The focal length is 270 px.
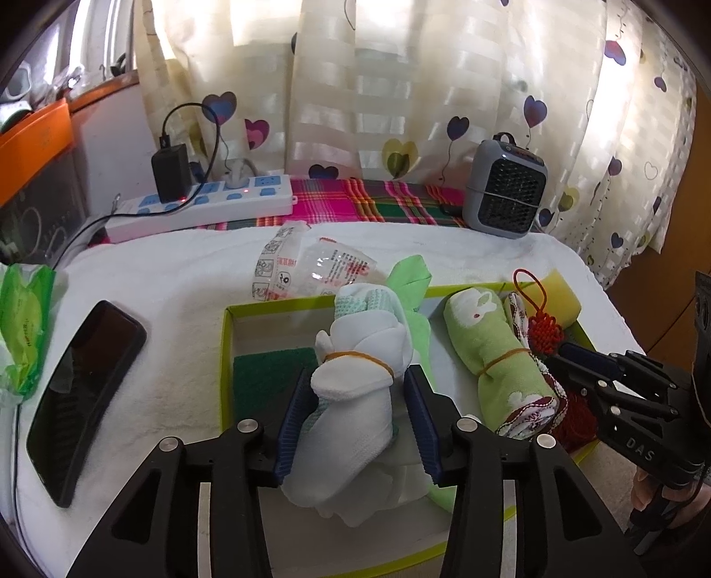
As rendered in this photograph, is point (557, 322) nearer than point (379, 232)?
Yes

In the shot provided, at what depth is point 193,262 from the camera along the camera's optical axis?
8.52 inches

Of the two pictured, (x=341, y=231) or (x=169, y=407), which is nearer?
(x=169, y=407)

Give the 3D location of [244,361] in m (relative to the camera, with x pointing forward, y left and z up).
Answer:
(0.132, 0.057, -0.031)

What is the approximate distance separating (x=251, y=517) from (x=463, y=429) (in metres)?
0.06

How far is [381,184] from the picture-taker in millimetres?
405

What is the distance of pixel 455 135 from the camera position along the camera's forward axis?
1.138 ft

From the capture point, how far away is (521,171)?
0.901 ft

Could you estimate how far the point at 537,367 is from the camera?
0.13 meters

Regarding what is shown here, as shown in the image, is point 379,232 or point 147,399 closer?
point 147,399

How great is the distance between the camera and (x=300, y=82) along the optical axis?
0.25 m

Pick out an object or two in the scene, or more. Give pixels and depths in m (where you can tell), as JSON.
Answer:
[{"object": "yellow sponge", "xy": [565, 295], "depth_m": 0.181}, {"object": "power strip", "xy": [200, 205], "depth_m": 0.266}, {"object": "grey fan heater", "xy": [507, 187], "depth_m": 0.293}, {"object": "black phone", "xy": [84, 395]}, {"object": "green rolled towel", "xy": [484, 351], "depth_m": 0.153}, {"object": "crumpled clear wrapper", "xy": [310, 266]}]

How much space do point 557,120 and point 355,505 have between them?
0.60 m

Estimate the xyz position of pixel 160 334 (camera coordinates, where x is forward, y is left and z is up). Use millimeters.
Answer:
(161, 140, -23)

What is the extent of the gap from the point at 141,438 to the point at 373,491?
0.14 meters

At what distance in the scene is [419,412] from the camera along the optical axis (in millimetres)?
86

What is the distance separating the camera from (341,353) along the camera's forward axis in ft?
0.34

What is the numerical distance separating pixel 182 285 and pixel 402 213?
280 millimetres
